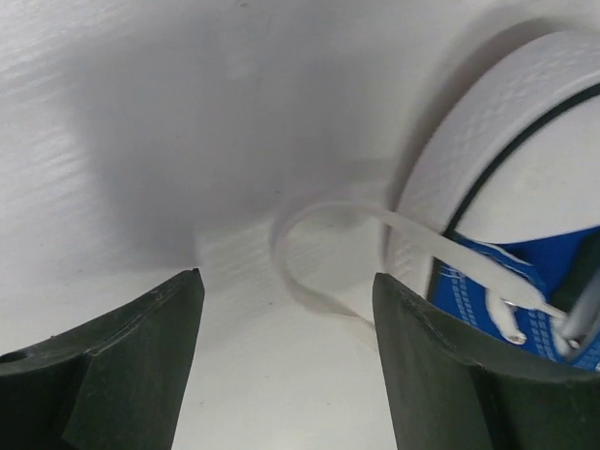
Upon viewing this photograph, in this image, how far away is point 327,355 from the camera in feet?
0.715

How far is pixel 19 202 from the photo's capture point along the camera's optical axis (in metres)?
0.126

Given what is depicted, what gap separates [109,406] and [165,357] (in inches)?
1.25

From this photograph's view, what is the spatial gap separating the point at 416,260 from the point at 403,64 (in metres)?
0.065

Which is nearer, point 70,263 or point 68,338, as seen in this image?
point 68,338

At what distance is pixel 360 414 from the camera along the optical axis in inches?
10.65

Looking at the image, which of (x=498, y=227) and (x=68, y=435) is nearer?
(x=68, y=435)

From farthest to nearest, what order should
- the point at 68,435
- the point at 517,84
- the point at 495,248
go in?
the point at 495,248
the point at 517,84
the point at 68,435

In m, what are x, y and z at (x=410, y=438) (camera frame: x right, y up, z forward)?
(0.026, -0.050, 0.097)

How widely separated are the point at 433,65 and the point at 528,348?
11.2 centimetres

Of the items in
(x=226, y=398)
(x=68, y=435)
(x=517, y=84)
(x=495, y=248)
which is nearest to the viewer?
(x=68, y=435)

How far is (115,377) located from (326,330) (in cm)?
13.3

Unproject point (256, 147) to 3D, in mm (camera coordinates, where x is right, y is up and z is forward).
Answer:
(-14, 25, 135)

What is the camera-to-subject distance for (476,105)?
11.8cm

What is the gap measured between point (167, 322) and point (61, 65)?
0.235 ft

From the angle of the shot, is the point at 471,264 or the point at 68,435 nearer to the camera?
the point at 68,435

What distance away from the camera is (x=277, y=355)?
0.206m

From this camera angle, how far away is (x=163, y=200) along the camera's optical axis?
13.8cm

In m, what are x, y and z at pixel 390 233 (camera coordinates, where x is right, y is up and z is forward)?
(0.033, -0.003, 0.154)

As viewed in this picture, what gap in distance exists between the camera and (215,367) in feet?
0.653

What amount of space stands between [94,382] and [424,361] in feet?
0.210

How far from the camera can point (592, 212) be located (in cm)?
13.3

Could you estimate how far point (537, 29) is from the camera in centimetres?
13.6
